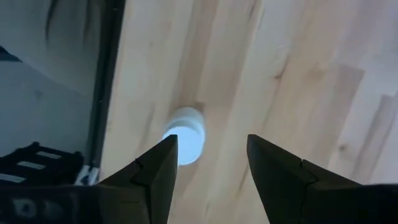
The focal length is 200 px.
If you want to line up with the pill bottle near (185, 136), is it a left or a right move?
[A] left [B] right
A
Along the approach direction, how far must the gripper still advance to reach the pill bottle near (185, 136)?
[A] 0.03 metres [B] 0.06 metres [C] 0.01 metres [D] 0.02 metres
B
